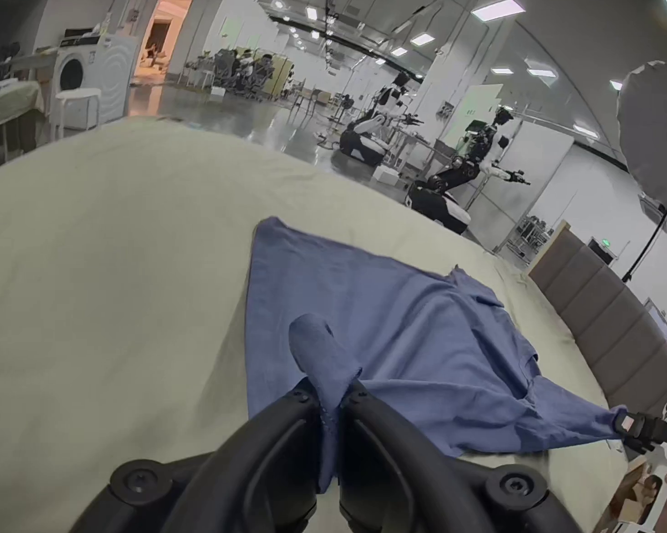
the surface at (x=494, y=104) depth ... 2607 mm.
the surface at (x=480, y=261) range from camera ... 889 mm.
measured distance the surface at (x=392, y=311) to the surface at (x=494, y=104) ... 3803 mm.
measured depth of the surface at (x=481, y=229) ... 2950 mm.
